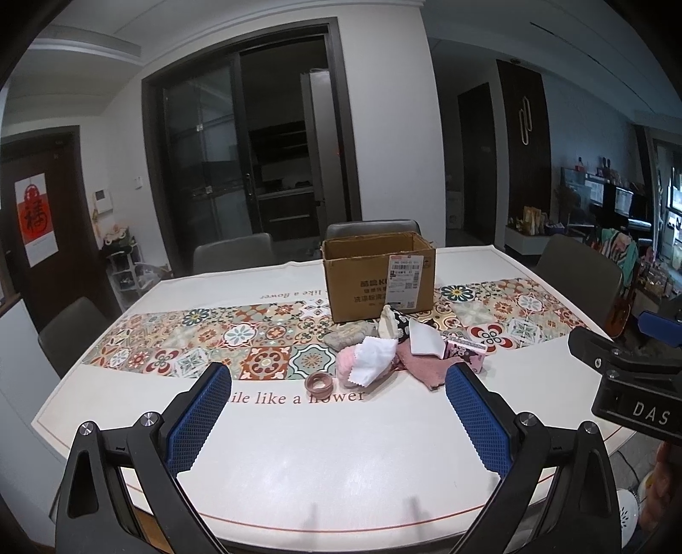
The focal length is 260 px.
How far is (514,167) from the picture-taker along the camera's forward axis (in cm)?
209.3

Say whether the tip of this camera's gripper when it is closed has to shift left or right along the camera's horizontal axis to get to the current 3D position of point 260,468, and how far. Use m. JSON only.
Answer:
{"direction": "left", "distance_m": 0.105}

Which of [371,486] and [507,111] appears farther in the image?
[507,111]

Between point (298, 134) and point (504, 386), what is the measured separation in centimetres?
380.1

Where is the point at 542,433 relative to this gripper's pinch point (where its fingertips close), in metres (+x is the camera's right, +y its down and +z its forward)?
(0.065, 0.011, -0.076)

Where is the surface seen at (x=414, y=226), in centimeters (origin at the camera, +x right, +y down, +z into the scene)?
(28.9, -24.0, 94.2)

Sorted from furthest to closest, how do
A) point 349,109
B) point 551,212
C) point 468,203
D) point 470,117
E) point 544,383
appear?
point 468,203
point 470,117
point 551,212
point 349,109
point 544,383

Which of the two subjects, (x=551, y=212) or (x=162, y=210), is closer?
(x=162, y=210)

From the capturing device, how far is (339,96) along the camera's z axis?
1324mm

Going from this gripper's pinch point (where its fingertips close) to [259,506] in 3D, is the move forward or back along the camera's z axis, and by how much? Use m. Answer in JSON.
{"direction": "forward", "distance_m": 0.102}

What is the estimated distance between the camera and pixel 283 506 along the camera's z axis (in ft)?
0.768

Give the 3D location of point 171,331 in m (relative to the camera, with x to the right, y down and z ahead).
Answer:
(-0.462, 0.115, 0.618)

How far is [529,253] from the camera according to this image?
210.7 centimetres

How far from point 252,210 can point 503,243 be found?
264.2 cm

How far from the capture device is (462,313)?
55.1 centimetres

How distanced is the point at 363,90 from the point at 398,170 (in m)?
0.587

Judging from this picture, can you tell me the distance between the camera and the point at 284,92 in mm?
2849

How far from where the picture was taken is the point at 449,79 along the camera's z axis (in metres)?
2.600

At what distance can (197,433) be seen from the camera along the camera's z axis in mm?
76

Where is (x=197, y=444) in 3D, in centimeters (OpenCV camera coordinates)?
(-5.2, 5.7, 7.4)

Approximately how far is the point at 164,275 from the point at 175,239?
0.314 metres

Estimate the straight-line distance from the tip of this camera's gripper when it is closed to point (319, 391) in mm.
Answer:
287

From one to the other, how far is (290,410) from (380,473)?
6.83 inches

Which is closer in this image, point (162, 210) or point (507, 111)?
point (162, 210)

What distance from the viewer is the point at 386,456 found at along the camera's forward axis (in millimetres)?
291

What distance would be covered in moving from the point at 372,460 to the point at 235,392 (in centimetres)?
26.5

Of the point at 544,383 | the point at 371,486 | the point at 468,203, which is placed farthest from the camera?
the point at 468,203
